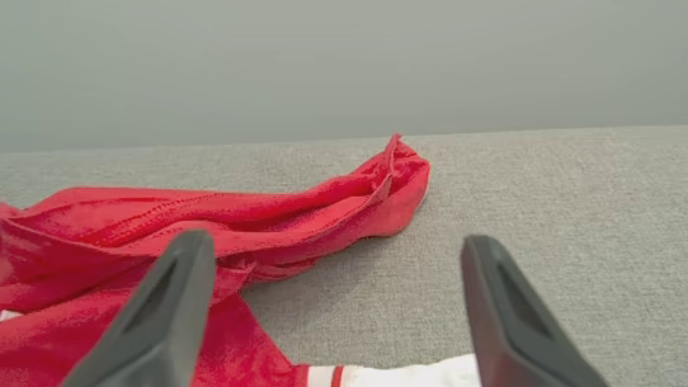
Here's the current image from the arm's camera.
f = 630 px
Input: Who's closer to the camera, point (111, 236) or point (372, 14)?
Output: point (111, 236)
Input: What depth would a depth sensor at the camera report for point (306, 362)?
Output: 24cm
Input: distance camera point (362, 133)
Output: 60cm
Input: So how far away from us is point (208, 70) in this picture?
Output: 58cm
Input: So how far away from us is point (356, 29) in this picture?
Output: 55cm
Input: Find the depth of point (178, 117).
Output: 61cm
